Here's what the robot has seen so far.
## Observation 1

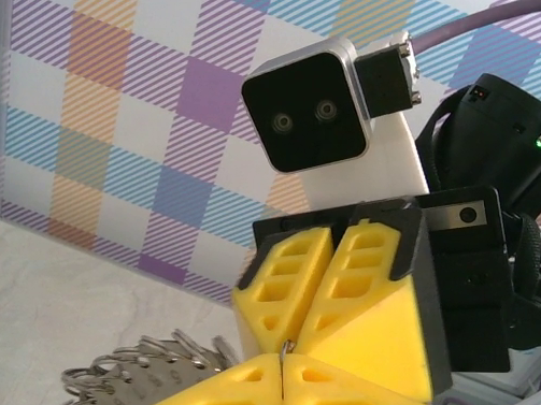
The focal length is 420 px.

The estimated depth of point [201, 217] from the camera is 711 mm.
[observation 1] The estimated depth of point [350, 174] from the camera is 175 mm.
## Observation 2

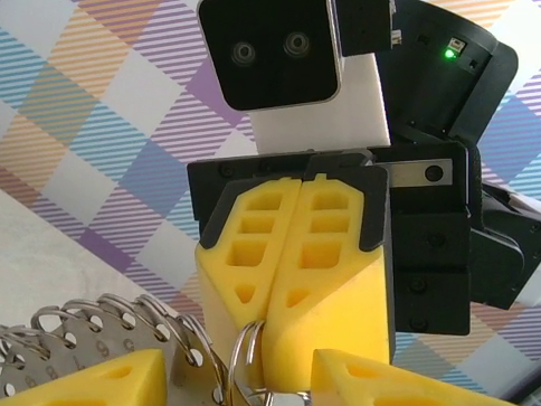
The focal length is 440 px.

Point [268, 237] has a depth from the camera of 119 mm.
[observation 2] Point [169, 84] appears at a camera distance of 597 mm.
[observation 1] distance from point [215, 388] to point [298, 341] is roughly 31 mm
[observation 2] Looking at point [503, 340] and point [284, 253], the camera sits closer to point [284, 253].
